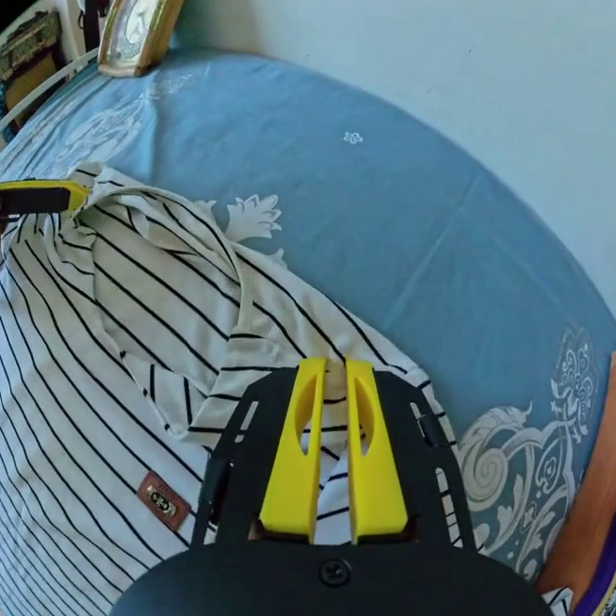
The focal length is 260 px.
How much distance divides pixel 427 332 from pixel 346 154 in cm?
28.7

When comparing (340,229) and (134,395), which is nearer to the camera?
(134,395)

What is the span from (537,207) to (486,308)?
12.52 inches

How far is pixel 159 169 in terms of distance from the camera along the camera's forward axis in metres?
0.35

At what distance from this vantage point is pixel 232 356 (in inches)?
9.68

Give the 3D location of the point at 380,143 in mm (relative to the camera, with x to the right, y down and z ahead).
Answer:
(107, -273, 391)

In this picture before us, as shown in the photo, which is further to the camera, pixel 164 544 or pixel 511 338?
pixel 511 338

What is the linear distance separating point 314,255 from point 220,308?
0.382ft

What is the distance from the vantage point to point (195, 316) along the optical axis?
0.882ft

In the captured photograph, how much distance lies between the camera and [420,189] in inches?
14.08

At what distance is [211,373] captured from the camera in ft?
0.81

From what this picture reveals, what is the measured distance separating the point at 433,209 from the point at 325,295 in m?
0.21

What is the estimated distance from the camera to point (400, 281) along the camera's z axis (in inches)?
11.75

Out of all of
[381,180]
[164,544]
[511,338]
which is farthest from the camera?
[381,180]

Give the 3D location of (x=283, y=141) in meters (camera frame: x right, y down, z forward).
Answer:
(-0.043, -0.257, 0.379)

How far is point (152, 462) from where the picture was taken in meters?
0.21

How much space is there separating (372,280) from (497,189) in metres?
0.34

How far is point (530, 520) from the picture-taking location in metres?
0.19

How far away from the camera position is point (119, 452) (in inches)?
8.32

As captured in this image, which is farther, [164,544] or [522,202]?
[522,202]

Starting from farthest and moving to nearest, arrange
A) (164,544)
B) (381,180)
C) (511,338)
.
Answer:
1. (381,180)
2. (511,338)
3. (164,544)

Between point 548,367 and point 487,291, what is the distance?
14.8cm

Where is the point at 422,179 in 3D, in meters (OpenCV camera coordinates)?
(0.165, -0.204, 0.367)
